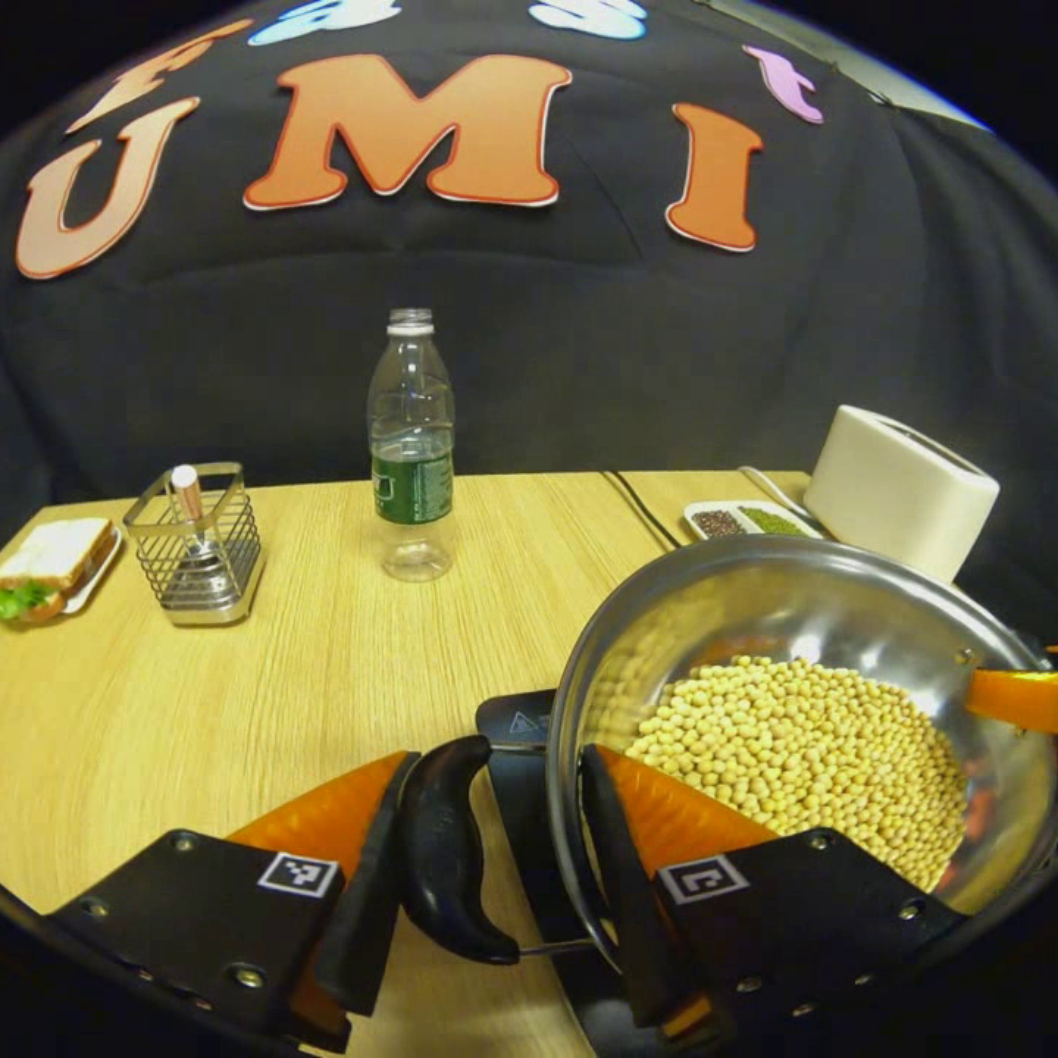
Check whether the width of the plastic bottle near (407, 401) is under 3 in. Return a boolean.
true

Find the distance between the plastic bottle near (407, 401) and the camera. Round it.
12 in

